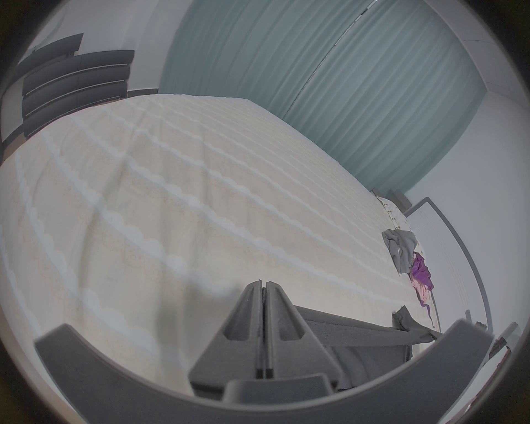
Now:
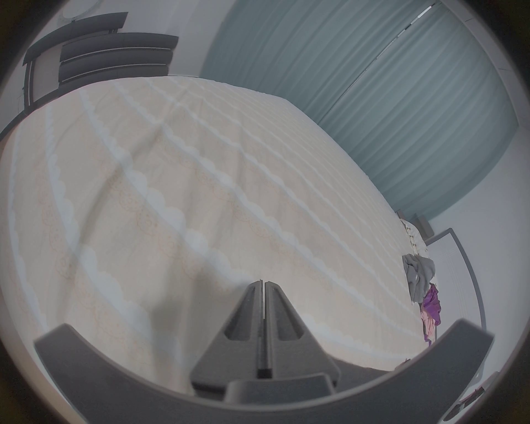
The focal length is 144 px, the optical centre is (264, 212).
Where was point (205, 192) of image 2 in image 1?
[177, 218]
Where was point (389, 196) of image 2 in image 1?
[363, 176]
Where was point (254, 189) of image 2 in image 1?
[222, 204]
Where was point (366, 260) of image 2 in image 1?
[343, 246]
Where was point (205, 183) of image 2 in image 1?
[175, 209]
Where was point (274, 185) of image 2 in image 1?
[240, 196]
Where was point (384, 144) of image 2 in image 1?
[350, 128]
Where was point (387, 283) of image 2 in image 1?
[368, 262]
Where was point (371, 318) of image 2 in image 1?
[356, 298]
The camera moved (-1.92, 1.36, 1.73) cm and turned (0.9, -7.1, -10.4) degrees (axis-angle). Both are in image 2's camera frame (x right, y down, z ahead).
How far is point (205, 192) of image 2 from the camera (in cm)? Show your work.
In image 1: (177, 218)
Lens distortion: too large to triangulate
Depth by eye ≈ 14.6 cm
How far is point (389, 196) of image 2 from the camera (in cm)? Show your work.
In image 1: (363, 176)
Lens distortion: too large to triangulate
Depth by eye ≈ 125.8 cm
